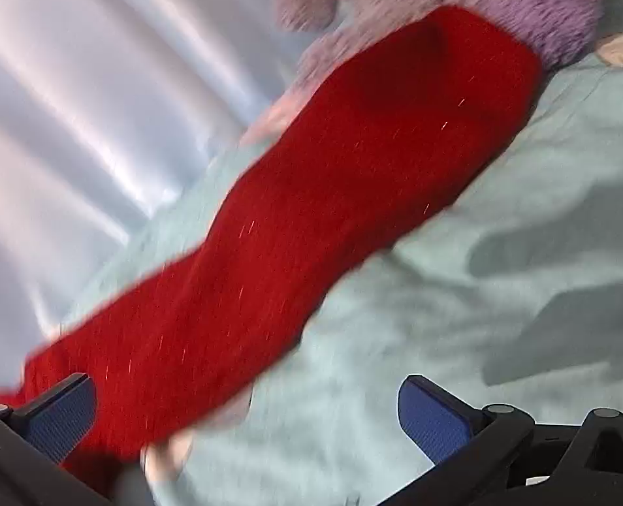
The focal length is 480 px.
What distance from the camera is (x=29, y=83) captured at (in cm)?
43.1

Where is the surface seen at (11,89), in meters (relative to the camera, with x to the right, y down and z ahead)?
(-0.315, -0.180, 0.422)

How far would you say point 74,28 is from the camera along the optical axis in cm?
43.1

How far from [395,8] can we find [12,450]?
0.403 m

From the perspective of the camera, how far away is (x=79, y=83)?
46.1 centimetres

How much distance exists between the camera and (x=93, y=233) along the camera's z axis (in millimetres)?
541

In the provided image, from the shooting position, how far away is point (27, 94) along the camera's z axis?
0.434m

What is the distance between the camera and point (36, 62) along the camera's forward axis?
425mm

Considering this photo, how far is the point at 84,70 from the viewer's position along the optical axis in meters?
0.457

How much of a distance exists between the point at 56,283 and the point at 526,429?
57.7cm

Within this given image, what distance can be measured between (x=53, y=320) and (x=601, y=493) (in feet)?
2.035

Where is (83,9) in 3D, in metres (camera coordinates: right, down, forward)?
(-0.234, -0.264, 0.426)

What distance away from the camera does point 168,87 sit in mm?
515

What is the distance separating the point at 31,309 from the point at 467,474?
23.31 inches

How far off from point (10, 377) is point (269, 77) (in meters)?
0.519

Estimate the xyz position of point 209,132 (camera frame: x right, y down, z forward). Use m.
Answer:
(-0.122, -0.148, 0.563)

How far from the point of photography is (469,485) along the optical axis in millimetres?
65

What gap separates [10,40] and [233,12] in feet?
0.844
